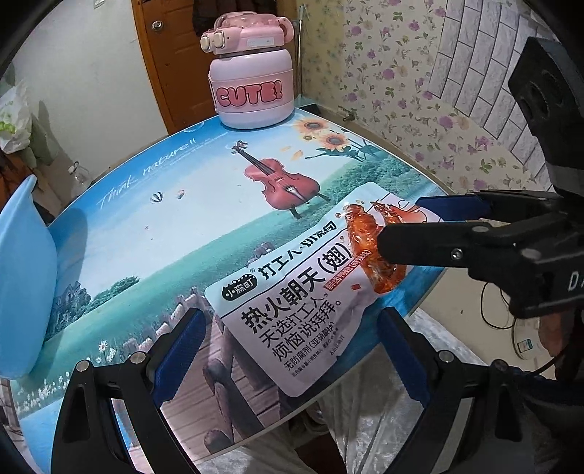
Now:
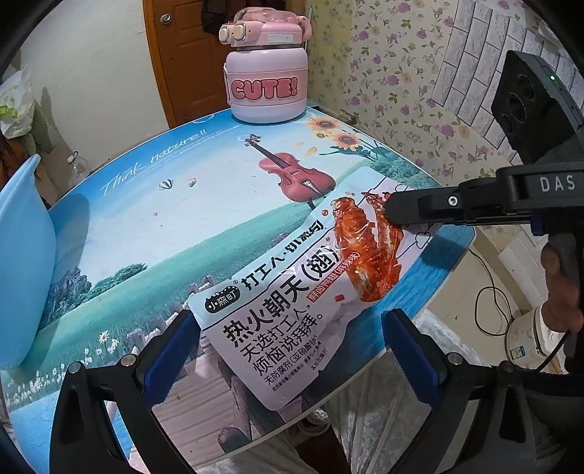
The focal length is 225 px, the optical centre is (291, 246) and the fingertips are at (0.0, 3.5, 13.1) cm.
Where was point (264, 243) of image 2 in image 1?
[246, 253]
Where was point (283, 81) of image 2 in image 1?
[267, 86]
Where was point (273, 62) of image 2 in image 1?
[255, 67]
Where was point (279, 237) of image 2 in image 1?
[261, 247]
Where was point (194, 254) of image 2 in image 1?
[182, 266]
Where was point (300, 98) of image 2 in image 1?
[286, 101]
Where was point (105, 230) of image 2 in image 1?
[102, 243]
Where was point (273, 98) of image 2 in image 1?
[258, 104]
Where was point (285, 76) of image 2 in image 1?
[268, 79]
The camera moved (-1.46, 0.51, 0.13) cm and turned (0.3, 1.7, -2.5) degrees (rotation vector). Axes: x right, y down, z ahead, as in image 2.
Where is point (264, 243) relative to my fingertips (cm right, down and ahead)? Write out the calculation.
Match in image 1: (246, 253)
Lens distortion: small
With the camera's turn undone = (246, 253) rotated by (-0.3, -1.7, 2.5) degrees = (239, 252)
Parallax in x = 239 − 264 = -25 px
Pixels from centre = 239 − 291 = -52 px
Depth = (focal length × move right − pixels from centre × move ahead) / parallax = (225 × (-1.46) − (-52) × 0.13) / (-25) = (-328.5 − (-6.76)) / (-25) = -321.74 / (-25) = 12.9 cm
Right of the camera = (x − centre x) × depth / focal length = (264 − 291) × 12.9 / 225 = -1.5 cm
Down from the camera = (y − centre y) × depth / focal length = (243 − 246) × 12.9 / 225 = -0.2 cm
Offset = (right, down, depth) − fingertips = (-1.5, -0.2, 12.9) − (0.0, 3.5, 13.1) = (-1.5, -3.7, -0.2) cm
If I closed now, would that point be between the fingertips? no
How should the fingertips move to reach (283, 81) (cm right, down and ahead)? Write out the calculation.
Match in image 1: (267, 86)
Lens distortion: too large to triangulate
Estimated depth ≈ 20.0 cm
Right of the camera ≈ -0.9 cm
Down from the camera ≈ -18.2 cm
Offset = (right, down, depth) − fingertips = (-0.9, -18.2, 20.0) − (0.0, 3.5, 13.1) = (-0.9, -21.7, 6.9) cm
If I closed now, would that point be between the fingertips? no
